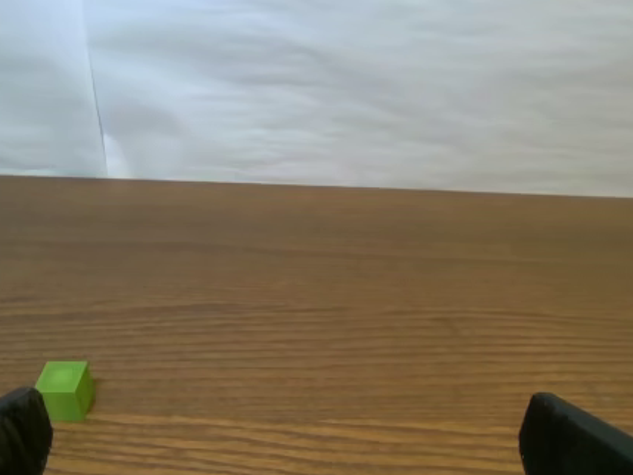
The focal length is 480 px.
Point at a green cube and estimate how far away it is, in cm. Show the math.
Pixel: (65, 390)
Edges: (64, 362), (64, 421)
Span in pixels = 421 - 362 = 59 px
Actual span ≈ 3.7 cm
Distance = focal length × actual span / span in pixels = 480 × 3.7 / 59 = 30.1 cm
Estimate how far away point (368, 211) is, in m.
0.572
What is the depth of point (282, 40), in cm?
53.8
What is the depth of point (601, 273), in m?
0.474
